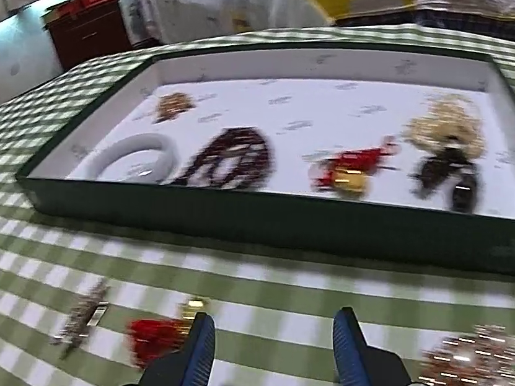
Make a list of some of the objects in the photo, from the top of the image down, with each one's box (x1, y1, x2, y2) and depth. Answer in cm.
1. gold brooch: [154, 92, 195, 123], 30.8 cm
2. white bangle: [74, 133, 177, 183], 25.8 cm
3. red and gold ornament: [312, 136, 399, 196], 20.7 cm
4. silver hair clip: [51, 278, 108, 351], 17.1 cm
5. red and gold ornament: [126, 296, 206, 369], 14.7 cm

